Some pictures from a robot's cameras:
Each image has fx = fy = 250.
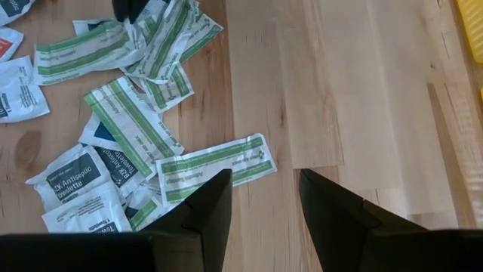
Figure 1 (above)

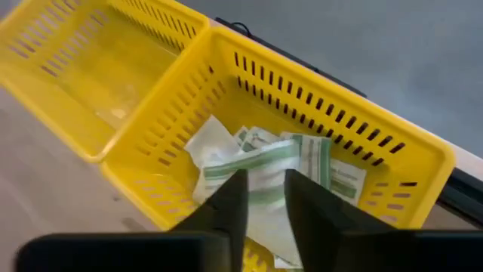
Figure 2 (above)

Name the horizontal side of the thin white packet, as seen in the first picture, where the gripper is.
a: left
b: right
b
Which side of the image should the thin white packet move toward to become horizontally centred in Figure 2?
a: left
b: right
a
